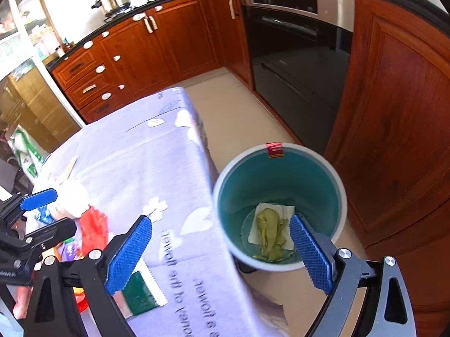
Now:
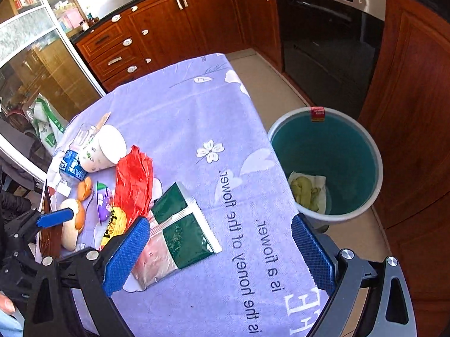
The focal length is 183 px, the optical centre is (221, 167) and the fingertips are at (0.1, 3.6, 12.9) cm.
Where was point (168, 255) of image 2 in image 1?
[125, 304]
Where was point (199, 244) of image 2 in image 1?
[147, 297]
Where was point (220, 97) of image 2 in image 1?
[168, 146]
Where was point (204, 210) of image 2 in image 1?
[150, 267]
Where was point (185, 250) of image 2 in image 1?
[136, 301]
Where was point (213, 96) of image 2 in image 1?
[162, 144]
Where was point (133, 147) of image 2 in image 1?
[89, 205]
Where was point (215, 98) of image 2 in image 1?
[163, 147]
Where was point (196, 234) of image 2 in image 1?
[143, 289]
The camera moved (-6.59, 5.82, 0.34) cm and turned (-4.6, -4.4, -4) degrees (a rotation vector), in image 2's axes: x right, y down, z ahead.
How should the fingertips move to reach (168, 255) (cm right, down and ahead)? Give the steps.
Match in image 1: (125, 304)
Lens distortion: too large to triangulate
Depth by eye ≈ 18.7 cm
Right of the camera ≈ -6.1 cm
Down from the camera ≈ 10.2 cm
From the fingertips = (right, down, depth) − fingertips = (-6.1, 10.2, 18.7) − (0.1, 3.6, 12.9) = (-6.2, 6.6, 5.8) cm
Would the fingertips close on that exact spot? no
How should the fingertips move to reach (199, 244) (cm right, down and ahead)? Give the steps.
Match in image 1: (147, 297)
Lens distortion: too large to triangulate
Depth by eye ≈ 19.0 cm
Right of the camera ≈ -2.4 cm
Down from the camera ≈ 8.6 cm
From the fingertips = (right, down, depth) − fingertips = (-2.4, 8.6, 19.0) − (0.1, 3.6, 12.9) = (-2.5, 5.0, 6.1) cm
Would the fingertips close on that exact spot? no
